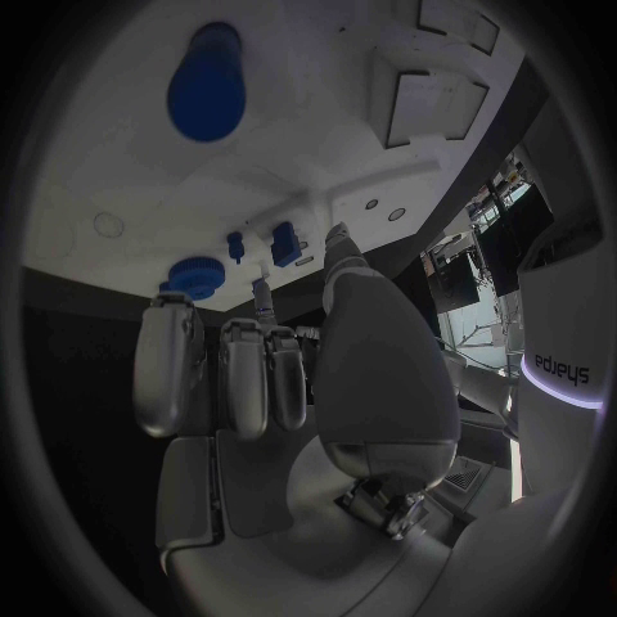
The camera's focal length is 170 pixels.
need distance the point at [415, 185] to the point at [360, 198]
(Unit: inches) Approx. 2.4 in.
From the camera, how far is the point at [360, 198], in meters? Approx. 0.137 m.
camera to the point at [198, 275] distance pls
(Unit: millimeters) Approx. 149 mm.
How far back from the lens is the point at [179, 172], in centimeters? Approx. 6.3 cm.
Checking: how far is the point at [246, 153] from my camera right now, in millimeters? Approx. 78 mm.
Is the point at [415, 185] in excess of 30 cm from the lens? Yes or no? No.
